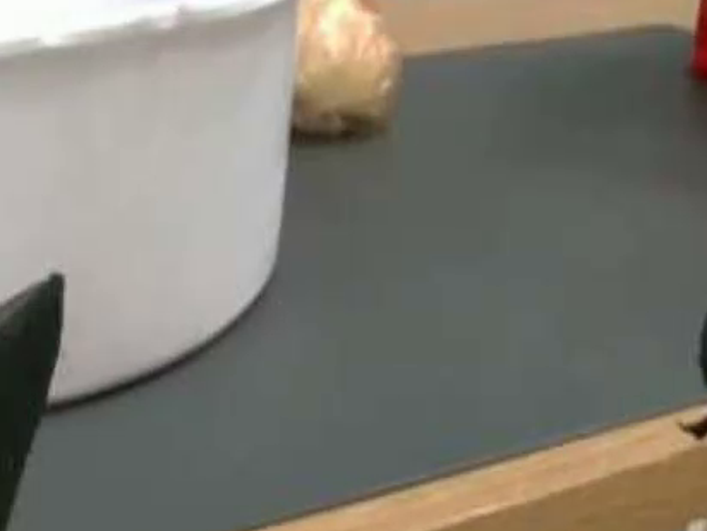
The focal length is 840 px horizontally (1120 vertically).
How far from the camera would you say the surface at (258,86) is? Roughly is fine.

Roughly 11 in from the viewpoint.

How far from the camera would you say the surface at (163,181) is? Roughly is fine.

Roughly 10 in from the viewpoint.

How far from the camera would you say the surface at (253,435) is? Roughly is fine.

Roughly 10 in from the viewpoint.

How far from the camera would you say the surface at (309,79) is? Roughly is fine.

Roughly 18 in from the viewpoint.

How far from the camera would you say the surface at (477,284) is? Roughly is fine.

Roughly 13 in from the viewpoint.

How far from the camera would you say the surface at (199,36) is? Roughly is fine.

Roughly 10 in from the viewpoint.

